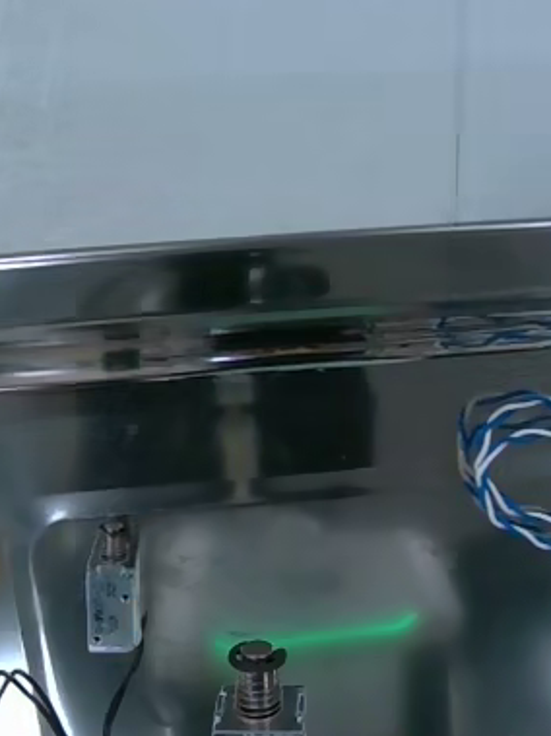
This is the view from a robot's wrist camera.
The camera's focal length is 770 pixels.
Along the camera's viewing axis, the metal tray at x=295, y=282 is 13 centimeters out.
The Euclidean distance from pixel x=321, y=300 to pixel x=163, y=389 measures 5 centimeters.
The depth of pixel x=177, y=4 is 15 centimeters.
Seen from the camera, pixel x=453, y=94 lies at a depth of 15 centimeters.
The image puts pixel x=470, y=519 at a depth of 17 centimeters.
Of pixel x=342, y=105 and pixel x=80, y=735, the one nearer the lens is pixel x=342, y=105.
Seen from the camera, pixel x=163, y=389 lies at a depth of 16 centimeters.
The metal tray at x=295, y=282 and pixel x=453, y=94 are 6 centimeters apart.
